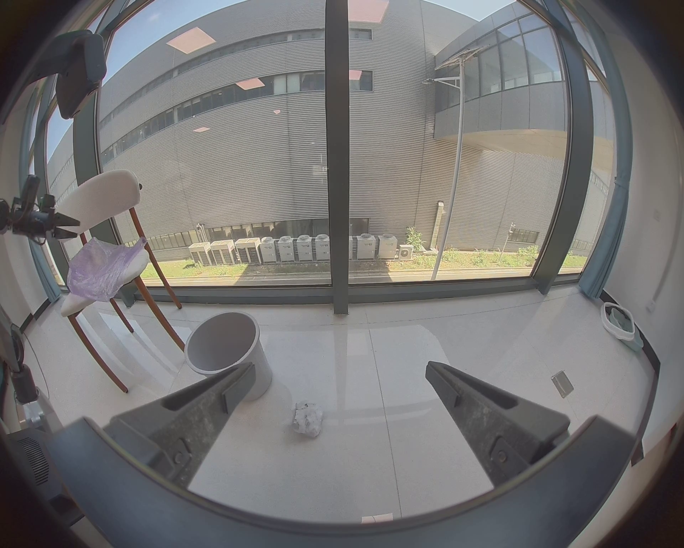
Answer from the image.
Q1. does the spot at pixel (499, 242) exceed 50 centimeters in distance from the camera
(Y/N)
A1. Y

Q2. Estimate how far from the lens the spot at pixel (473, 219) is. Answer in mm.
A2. 806 millimeters.

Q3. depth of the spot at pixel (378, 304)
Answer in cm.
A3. Approximately 90.7 centimeters.

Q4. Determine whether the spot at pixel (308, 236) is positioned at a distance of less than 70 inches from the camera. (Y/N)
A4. Y

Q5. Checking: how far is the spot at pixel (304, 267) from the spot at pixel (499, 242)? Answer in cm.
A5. Around 112.0 centimeters, point to point.

